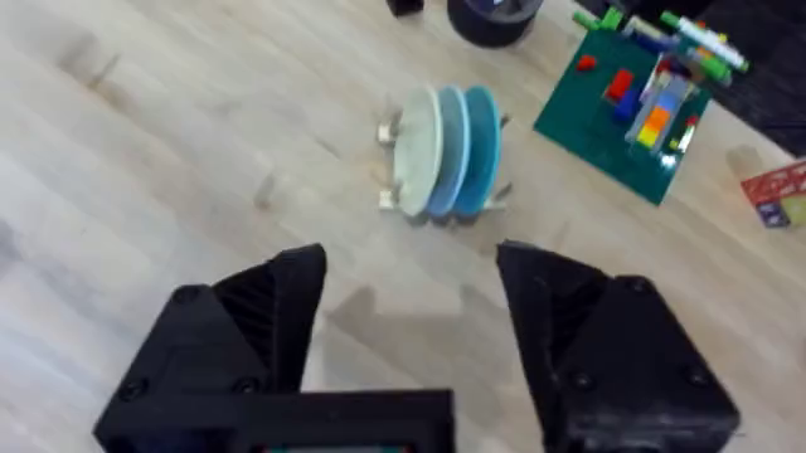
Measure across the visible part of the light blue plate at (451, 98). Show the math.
Actual size: about 10.2 cm
Opposite edges: (445, 214), (457, 89)
Apparent size = sqrt((457 - 445)^2 + (214 - 89)^2) = 126 px
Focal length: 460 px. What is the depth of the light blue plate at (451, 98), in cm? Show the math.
Depth = focal length * actual size / apparent size = 460 * 10.2 / 126 = 37.2 cm
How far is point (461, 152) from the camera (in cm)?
35.7
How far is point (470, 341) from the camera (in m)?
0.439
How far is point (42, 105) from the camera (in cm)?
42.6
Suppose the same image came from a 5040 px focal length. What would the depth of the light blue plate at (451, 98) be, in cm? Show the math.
Depth = focal length * actual size / apparent size = 5040 * 10.2 / 126 = 408.0 cm
